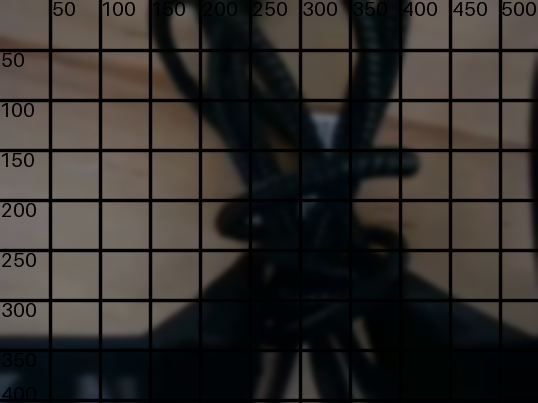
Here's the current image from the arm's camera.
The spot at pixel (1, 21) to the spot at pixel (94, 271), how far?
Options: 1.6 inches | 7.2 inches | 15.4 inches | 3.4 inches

3.4 inches

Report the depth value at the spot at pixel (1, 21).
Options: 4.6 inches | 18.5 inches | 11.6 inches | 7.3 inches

4.6 inches

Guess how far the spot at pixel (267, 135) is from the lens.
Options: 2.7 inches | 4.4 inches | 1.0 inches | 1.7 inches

4.4 inches

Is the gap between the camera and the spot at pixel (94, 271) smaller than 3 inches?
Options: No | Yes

No

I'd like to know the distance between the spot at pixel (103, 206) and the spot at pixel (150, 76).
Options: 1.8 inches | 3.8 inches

1.8 inches

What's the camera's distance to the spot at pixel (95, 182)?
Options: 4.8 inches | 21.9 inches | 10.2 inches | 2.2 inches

4.8 inches

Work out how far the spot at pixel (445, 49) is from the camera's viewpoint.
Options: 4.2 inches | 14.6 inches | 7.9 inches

4.2 inches

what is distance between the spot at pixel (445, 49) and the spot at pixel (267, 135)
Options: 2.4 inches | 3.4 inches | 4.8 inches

2.4 inches

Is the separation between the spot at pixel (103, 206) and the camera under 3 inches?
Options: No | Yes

No

